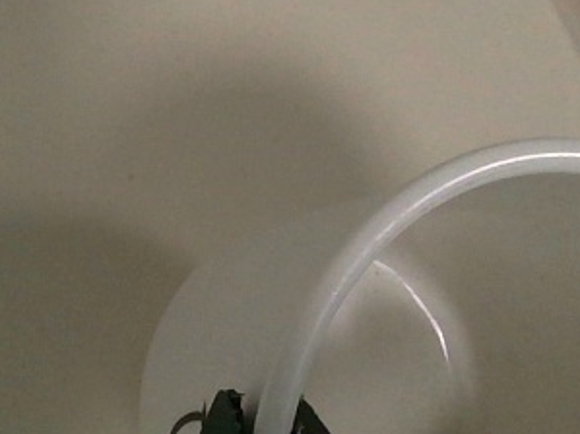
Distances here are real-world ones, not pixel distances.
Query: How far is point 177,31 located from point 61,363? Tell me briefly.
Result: Around 10.7 cm.
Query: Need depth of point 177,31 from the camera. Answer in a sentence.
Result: It's 23.9 cm away.
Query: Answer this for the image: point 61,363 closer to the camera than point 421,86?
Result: Yes.
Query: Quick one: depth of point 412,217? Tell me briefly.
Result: Approximately 9.5 cm.
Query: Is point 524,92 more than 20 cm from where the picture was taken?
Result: Yes.
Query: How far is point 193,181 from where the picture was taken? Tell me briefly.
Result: Close to 22.6 cm.
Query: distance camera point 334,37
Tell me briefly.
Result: 25.6 cm.
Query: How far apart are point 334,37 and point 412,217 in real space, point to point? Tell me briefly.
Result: 17.1 cm
